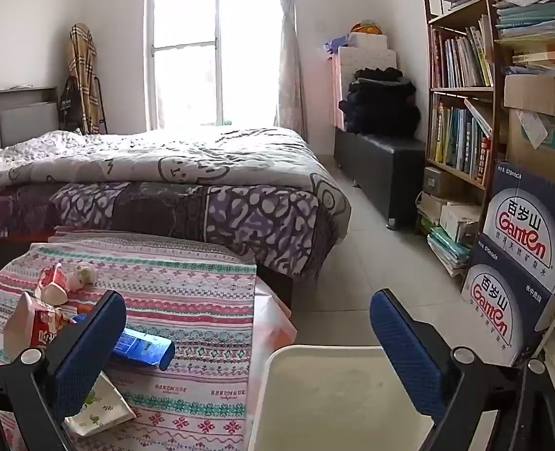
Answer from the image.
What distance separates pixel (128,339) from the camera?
That's 32.5 centimeters.

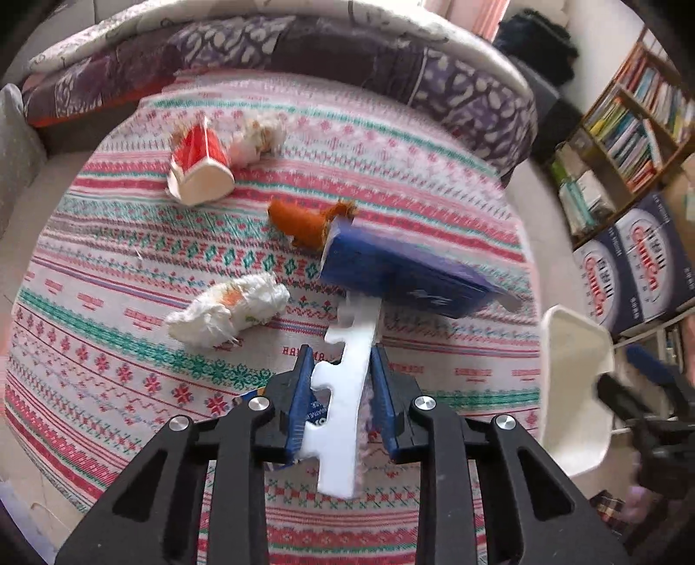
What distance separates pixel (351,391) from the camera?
That's 10.2 centimeters.

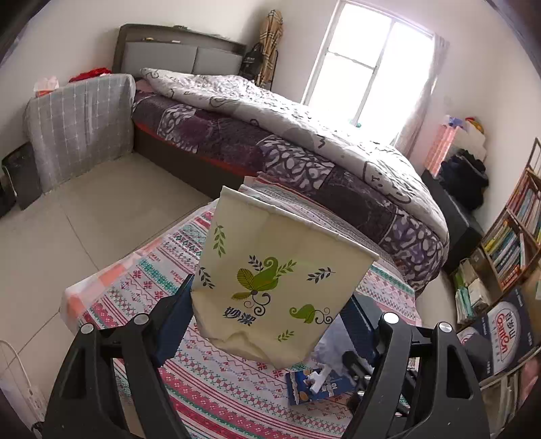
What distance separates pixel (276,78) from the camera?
That's 229.2 centimeters.

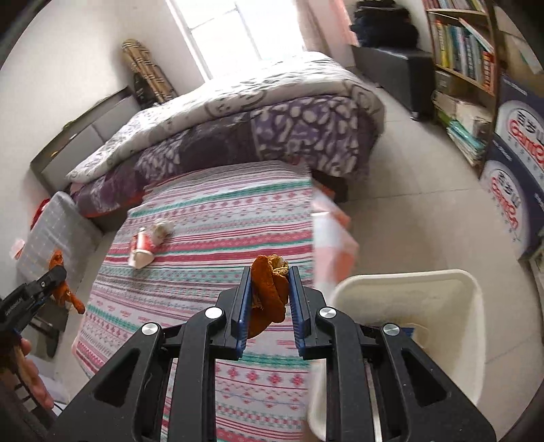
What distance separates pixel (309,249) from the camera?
That's 30.2 centimeters.

